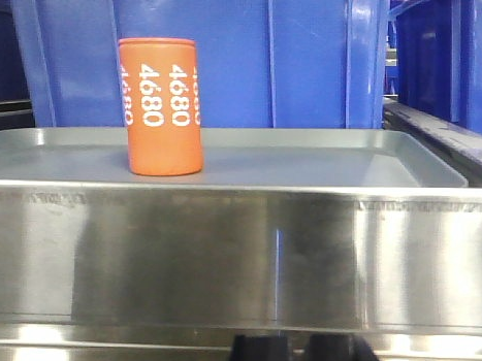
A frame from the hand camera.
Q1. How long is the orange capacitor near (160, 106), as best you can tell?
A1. 82 mm

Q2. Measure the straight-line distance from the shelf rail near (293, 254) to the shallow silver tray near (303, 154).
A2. 222 mm

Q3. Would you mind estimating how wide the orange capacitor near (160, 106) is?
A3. 45 mm

